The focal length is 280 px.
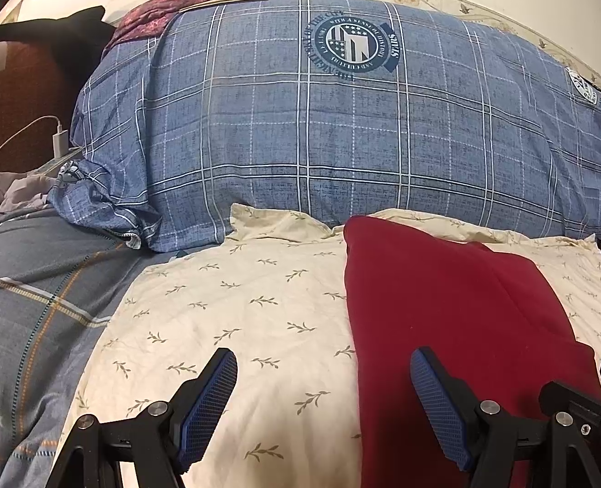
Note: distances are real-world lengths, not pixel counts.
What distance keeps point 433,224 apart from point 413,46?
1.045 ft

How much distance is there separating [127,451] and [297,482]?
0.398 feet

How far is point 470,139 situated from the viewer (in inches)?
15.62

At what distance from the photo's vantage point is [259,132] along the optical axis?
0.414m

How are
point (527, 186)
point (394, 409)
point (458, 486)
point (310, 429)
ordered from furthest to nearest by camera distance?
point (527, 186) > point (310, 429) > point (394, 409) > point (458, 486)

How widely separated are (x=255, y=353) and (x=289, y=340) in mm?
32

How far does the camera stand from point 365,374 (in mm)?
151

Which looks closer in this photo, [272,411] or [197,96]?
[272,411]

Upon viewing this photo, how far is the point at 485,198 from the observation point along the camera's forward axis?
1.341 feet

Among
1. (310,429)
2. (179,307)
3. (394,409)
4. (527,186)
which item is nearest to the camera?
(394,409)

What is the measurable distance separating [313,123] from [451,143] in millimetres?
227

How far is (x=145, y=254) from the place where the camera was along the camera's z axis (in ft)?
1.412

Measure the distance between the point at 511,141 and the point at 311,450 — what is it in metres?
0.549

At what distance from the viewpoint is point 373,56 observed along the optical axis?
386 millimetres

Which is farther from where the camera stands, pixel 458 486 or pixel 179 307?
pixel 179 307

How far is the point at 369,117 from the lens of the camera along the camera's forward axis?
40.8cm

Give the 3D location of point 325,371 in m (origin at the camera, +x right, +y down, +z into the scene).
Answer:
(0.018, 0.097, 0.200)

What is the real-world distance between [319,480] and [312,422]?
4.3 cm

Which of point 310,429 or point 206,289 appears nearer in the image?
point 310,429

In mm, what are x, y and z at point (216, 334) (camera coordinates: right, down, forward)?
(-79, 82, 246)

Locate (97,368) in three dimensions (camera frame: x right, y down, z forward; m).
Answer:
(-0.208, 0.115, 0.210)

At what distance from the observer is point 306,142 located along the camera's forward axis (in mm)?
411

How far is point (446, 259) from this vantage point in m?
0.223
